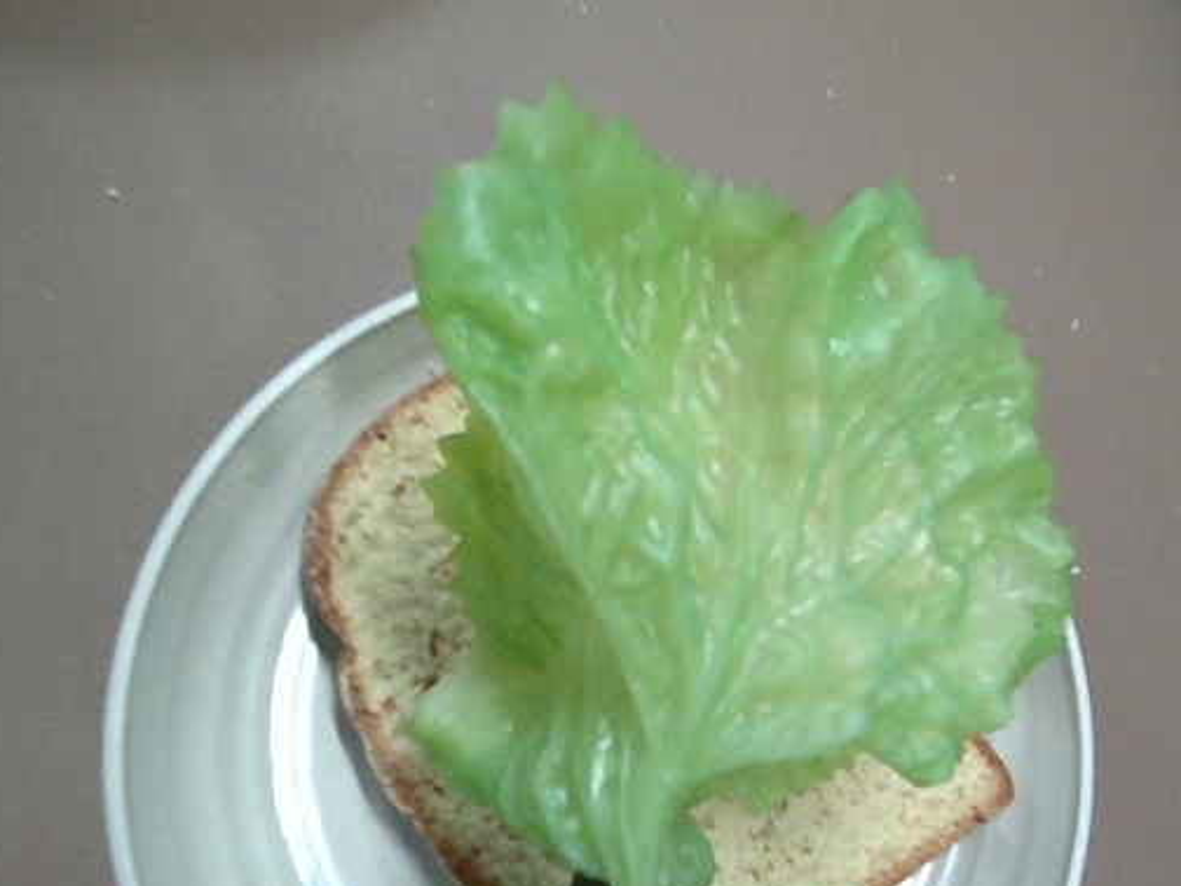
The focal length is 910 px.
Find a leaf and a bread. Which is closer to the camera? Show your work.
Leaf: pixel (732, 542), depth ≈ 12.7 cm
Bread: pixel (378, 612), depth ≈ 17.4 cm
Comparison: 12.7 < 17.4
Answer: leaf
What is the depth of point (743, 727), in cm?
13.0
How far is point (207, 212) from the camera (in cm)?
20.7
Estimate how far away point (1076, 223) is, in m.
0.283
